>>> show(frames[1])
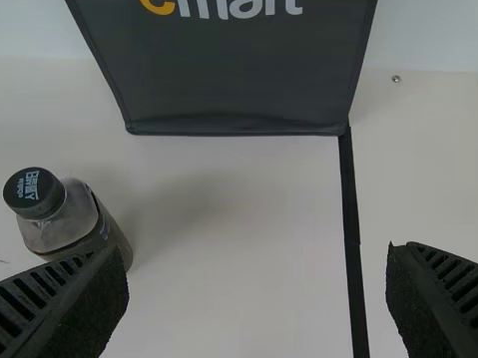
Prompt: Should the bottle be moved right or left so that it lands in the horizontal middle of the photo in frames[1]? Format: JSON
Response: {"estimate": "right"}

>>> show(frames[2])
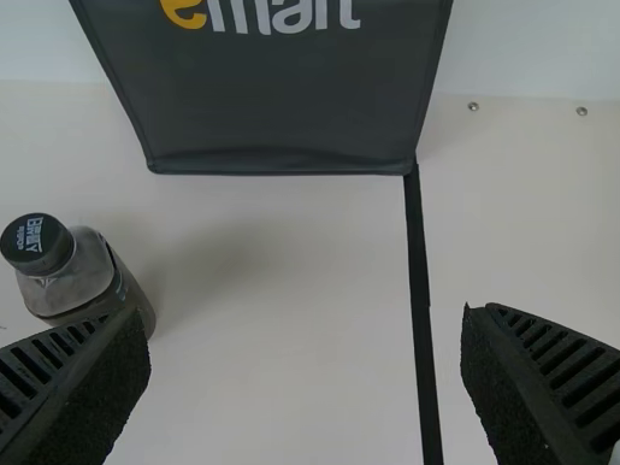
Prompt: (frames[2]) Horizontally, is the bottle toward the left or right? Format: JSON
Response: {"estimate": "left"}

